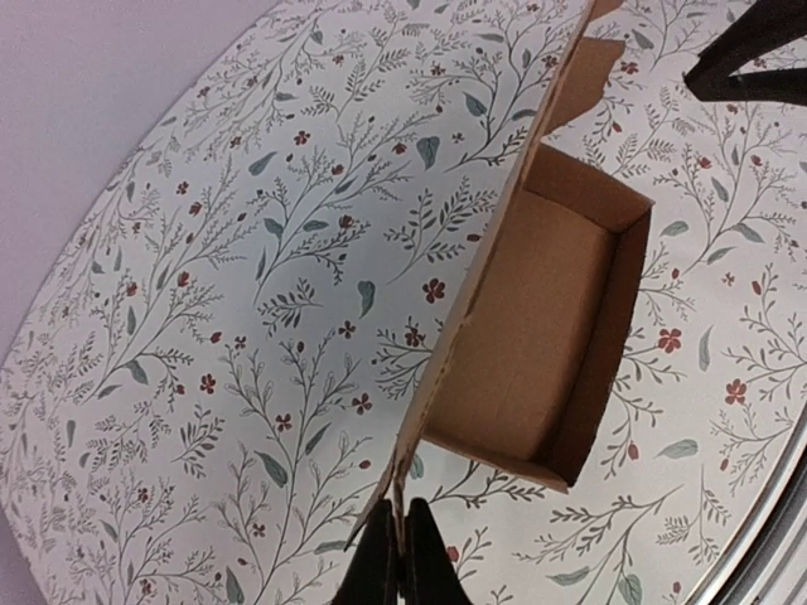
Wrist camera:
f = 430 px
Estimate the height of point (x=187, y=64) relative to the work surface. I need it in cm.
approximately 2.4 centimeters

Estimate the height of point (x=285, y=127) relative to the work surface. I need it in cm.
approximately 0.0 centimeters

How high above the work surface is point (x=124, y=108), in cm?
approximately 4.8 centimeters

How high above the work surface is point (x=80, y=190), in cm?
approximately 2.7 centimeters

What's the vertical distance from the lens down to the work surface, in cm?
approximately 28.3 centimeters

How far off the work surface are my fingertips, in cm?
approximately 18.2 centimeters

